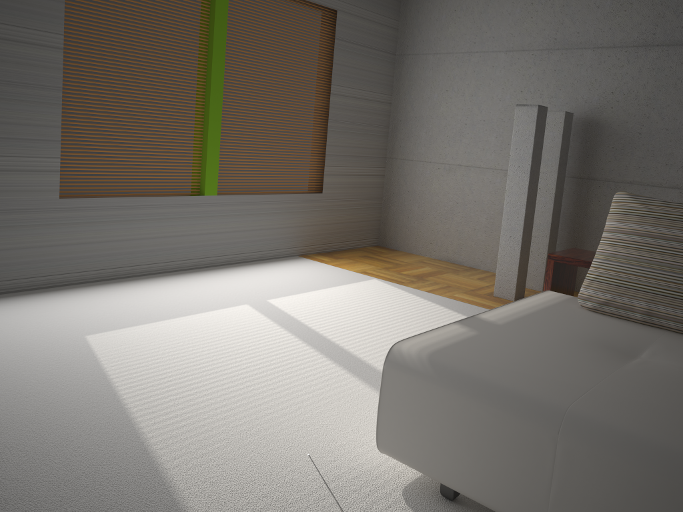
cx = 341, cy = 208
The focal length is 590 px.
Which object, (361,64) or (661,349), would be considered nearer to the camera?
(661,349)

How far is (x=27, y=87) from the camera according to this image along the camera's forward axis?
404 centimetres

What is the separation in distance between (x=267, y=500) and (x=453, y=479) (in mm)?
652

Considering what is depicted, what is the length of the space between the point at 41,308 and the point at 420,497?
2878mm

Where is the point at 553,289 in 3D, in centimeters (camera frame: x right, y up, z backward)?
(124, -47, -345)

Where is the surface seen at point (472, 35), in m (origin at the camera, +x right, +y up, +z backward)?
(1.41, 1.87, -6.34)

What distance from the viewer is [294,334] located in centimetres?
380

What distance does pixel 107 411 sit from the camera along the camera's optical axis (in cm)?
259

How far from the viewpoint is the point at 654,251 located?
2.84 metres

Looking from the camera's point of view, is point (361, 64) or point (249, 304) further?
point (361, 64)

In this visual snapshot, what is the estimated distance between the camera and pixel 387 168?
715cm

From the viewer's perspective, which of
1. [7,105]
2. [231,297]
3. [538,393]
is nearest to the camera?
[538,393]

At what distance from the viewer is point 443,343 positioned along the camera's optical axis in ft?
7.51

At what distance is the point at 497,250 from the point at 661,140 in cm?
188

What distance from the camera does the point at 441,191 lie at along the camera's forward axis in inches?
262

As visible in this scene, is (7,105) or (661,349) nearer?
(661,349)

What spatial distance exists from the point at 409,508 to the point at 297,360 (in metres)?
1.38

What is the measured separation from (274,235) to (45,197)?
2282mm

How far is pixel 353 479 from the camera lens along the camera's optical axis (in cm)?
223

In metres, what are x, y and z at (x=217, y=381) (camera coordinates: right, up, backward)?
(-0.63, -0.88, -2.99)

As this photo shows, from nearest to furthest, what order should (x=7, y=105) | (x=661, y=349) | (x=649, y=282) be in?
1. (x=661, y=349)
2. (x=649, y=282)
3. (x=7, y=105)

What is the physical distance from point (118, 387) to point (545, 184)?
4.14 meters

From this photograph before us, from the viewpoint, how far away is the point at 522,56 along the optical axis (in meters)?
5.97
